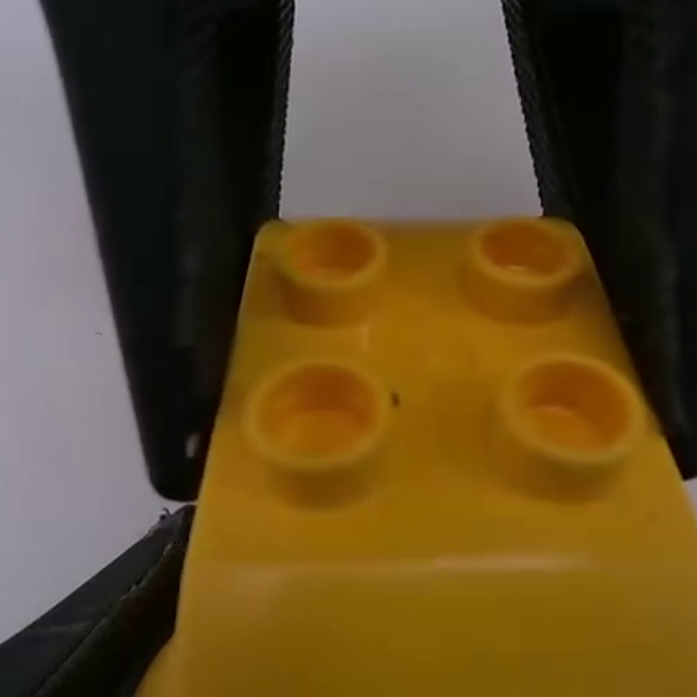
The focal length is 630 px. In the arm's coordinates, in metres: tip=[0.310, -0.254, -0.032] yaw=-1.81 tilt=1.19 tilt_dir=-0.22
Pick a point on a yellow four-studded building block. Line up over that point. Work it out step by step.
Yellow four-studded building block: pixel (447, 520)
Spot straight below the gripper: (399, 544)
Offset right in the picture ≈ 0.007 m
Offset up in the picture ≈ -0.019 m (as if seen from straight overhead; perspective puts the point's pixel above the landing spot)
Picture right, in the arm's axes = (cos(yaw), sin(yaw)) = (cos(-1.81), sin(-1.81)) = (-0.237, -0.972)
Picture up, in the arm's axes = (-sin(yaw), cos(yaw)) = (0.972, -0.237)
Move = offset right · picture right + offset up · picture up = 0.007 · (-0.237, -0.972) + (-0.019) · (0.972, -0.237) = (-0.020, -0.002) m
Goal = tip + move = (0.310, -0.254) + (-0.020, -0.002) = (0.290, -0.256) m
Length of the move = √((-0.020)² + (-0.002)²) = 0.02010 m
Lined up before moving (within 0.02 m)? 0.02010 ≥ 0.02, so no
